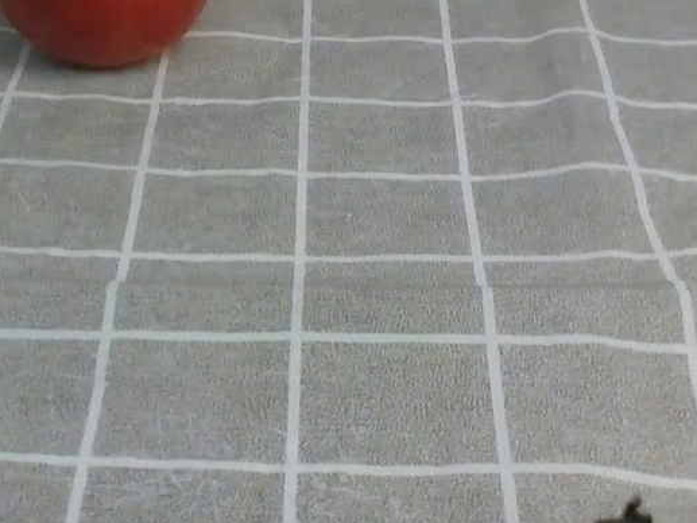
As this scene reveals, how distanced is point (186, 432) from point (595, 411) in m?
0.096

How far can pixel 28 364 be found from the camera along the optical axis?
0.298m

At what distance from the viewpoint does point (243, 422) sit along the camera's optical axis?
0.286 m

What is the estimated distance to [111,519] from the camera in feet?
0.860

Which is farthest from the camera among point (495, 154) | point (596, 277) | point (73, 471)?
point (495, 154)

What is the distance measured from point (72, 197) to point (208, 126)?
0.053 metres

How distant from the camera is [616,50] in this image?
0.423 meters

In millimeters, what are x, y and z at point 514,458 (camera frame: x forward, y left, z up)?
(281, -37, -45)

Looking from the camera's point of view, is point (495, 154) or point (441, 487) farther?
point (495, 154)

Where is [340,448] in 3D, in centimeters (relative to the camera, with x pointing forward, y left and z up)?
(28.1, 0.2, -4.3)

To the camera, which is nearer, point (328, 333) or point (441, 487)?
point (441, 487)

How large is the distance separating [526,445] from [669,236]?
0.092 meters

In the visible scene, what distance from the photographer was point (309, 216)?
1.141 feet

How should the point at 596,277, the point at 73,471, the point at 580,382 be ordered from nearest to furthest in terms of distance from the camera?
the point at 73,471, the point at 580,382, the point at 596,277

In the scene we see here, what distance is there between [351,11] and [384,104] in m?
0.061

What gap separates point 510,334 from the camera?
0.313 m

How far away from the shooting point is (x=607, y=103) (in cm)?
39.7

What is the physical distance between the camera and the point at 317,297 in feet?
1.052

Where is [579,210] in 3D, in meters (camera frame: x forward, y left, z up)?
(0.354, -0.064, 0.014)

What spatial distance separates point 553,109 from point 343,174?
7.5cm

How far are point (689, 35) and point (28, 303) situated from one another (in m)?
0.247

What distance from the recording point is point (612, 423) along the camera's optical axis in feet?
0.955

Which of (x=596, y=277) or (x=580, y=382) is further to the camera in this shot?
(x=596, y=277)
